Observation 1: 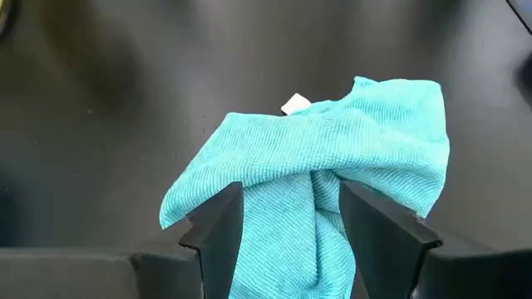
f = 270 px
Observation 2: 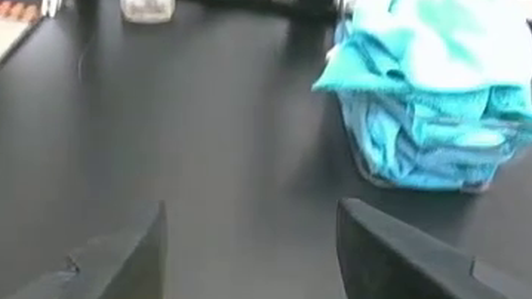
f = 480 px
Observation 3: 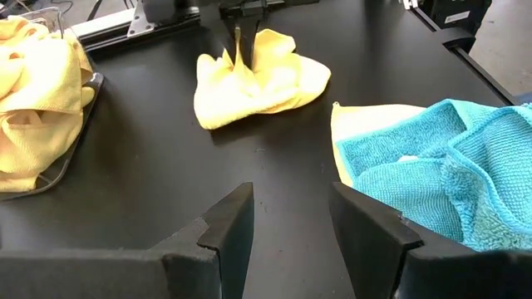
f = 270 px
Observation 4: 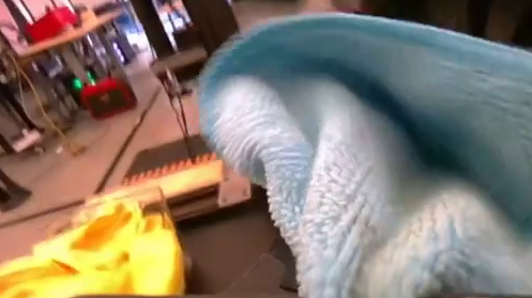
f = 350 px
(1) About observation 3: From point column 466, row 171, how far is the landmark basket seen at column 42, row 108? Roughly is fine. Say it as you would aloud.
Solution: Fifteen inches.
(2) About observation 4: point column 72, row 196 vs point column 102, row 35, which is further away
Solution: Point column 102, row 35.
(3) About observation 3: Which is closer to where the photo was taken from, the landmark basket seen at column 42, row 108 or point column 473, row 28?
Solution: The landmark basket seen at column 42, row 108.
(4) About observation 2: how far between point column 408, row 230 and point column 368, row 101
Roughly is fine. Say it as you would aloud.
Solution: Seventeen inches.
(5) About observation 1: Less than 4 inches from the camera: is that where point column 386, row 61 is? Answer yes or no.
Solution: No.
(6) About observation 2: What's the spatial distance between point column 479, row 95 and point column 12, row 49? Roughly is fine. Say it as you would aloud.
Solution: Twenty-one inches.
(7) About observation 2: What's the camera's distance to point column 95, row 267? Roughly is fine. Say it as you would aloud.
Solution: Three inches.
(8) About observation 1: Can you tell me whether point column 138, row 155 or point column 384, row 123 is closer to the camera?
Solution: Point column 384, row 123.
